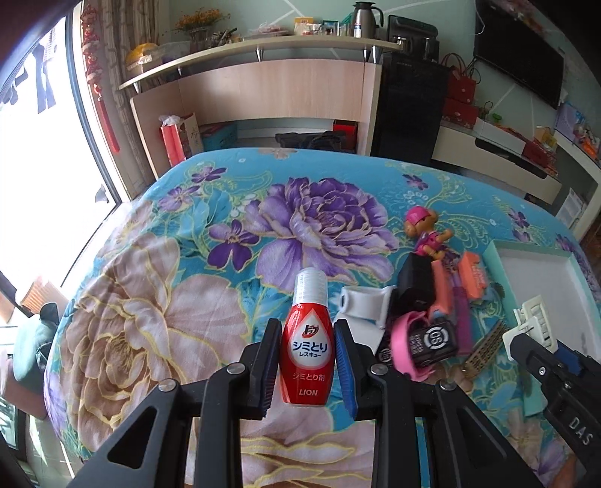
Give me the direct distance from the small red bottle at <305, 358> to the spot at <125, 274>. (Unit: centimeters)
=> Around 25.3 cm.
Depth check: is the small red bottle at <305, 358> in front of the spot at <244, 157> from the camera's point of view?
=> Yes.
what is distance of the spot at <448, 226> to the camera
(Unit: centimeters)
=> Around 28.7 cm.
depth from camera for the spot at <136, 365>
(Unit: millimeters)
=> Around 166 mm.
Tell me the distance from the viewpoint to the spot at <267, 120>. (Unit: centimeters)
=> Around 140.5 cm.
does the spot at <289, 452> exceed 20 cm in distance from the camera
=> No.
